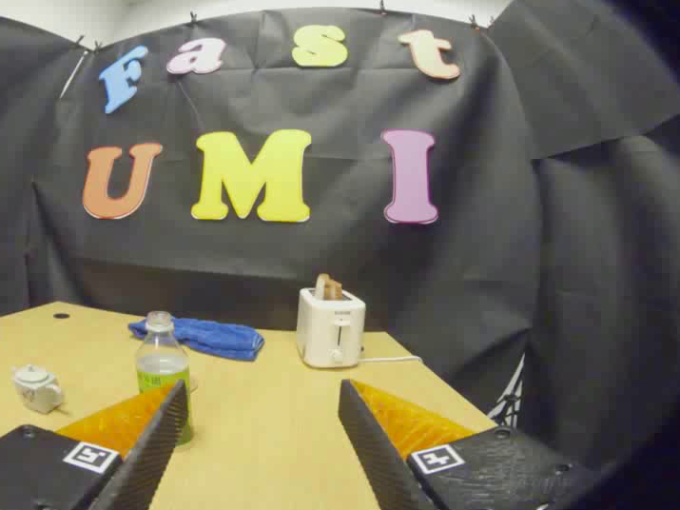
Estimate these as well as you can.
The camera sees point [114, 103] at a depth of 0.808 meters.
Of the pair point [48, 335] and point [371, 150], the one farther out is point [371, 150].
The estimated depth of point [196, 145] from the camera is 0.817 meters.
Point [320, 68] lies at roughly 0.832 meters from the camera.
The distance between the camera and point [419, 217] comes out to 0.802 meters.
Relative to the camera, point [506, 245] sits at a depth of 0.791 meters.
Point [48, 335] and point [114, 103] are 1.015 meters apart.
